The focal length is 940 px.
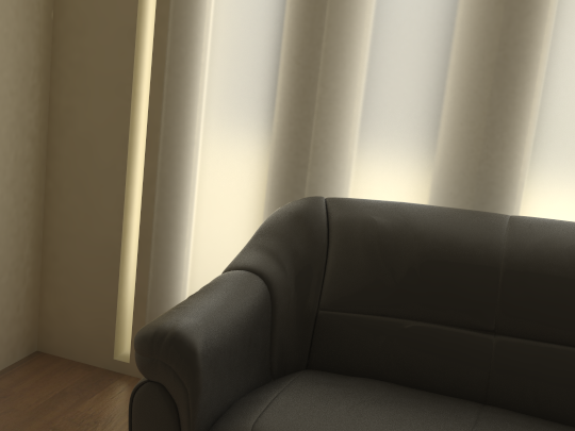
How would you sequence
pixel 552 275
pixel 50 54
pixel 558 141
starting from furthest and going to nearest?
pixel 50 54, pixel 558 141, pixel 552 275

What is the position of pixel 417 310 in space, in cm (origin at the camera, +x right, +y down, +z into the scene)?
(37, 27, 272)

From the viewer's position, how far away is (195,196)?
3.35 metres

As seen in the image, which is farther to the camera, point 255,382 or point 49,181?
point 49,181

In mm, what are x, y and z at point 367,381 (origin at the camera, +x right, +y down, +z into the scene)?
(224, 466, 2676)

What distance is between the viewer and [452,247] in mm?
2710

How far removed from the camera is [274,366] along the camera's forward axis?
2800 mm

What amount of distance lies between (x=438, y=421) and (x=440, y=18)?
1.26 m

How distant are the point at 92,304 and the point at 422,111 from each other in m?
1.47

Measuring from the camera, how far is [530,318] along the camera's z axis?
2620mm

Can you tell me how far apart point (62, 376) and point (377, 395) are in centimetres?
147

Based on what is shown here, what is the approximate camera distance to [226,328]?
2.49 metres

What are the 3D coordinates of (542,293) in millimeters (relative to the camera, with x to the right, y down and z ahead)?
(682, 210, 2611)

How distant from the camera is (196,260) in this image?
3400mm

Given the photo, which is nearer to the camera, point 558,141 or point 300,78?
point 558,141

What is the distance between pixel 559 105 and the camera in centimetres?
291

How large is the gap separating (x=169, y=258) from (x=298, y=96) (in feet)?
2.53

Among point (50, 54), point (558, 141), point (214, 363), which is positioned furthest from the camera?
point (50, 54)

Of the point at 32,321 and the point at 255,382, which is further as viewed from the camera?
the point at 32,321

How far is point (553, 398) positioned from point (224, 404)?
0.89 metres

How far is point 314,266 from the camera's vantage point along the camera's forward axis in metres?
2.85

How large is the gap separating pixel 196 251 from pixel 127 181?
0.38 m

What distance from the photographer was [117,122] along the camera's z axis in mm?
3423
